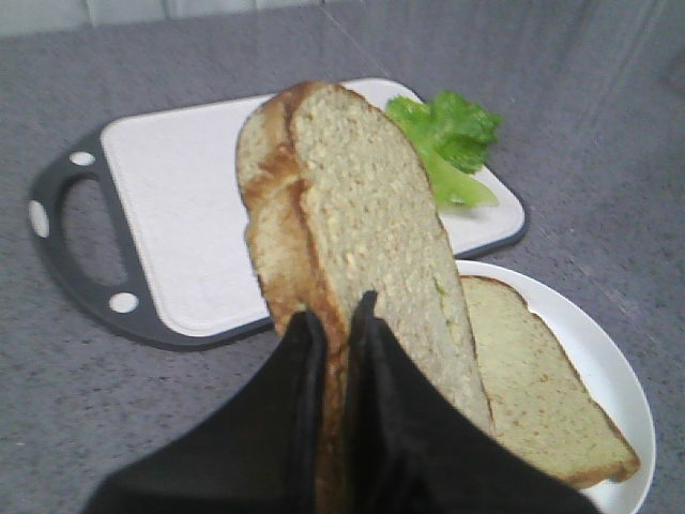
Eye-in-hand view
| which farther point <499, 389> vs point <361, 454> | point <499, 389> |
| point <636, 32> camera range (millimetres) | 744 |
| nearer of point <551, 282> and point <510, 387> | point <510, 387> |
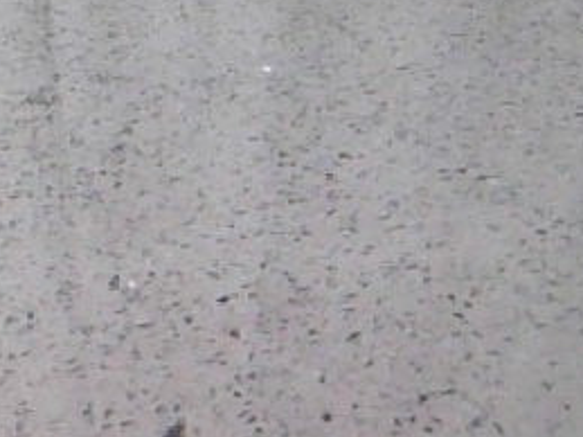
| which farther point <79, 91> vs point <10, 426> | point <79, 91> |
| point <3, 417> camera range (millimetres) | 197 |
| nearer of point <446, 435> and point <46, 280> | point <446, 435> |
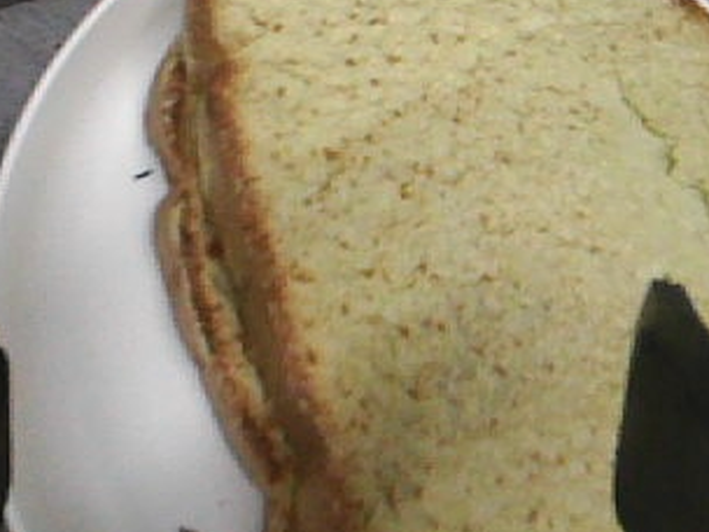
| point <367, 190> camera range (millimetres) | 187 |
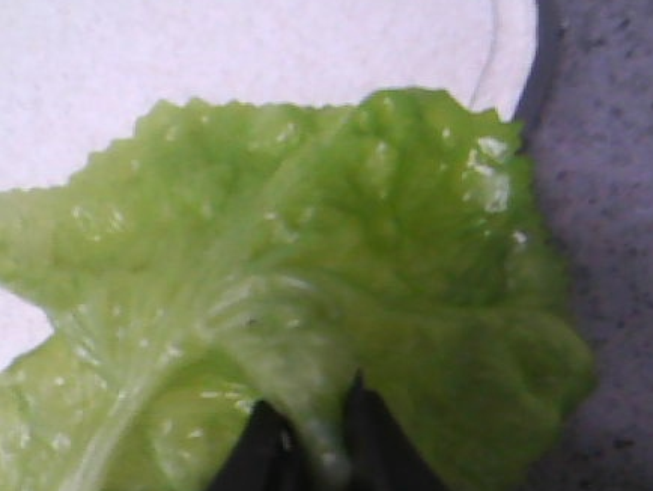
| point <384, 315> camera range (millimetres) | 124 |
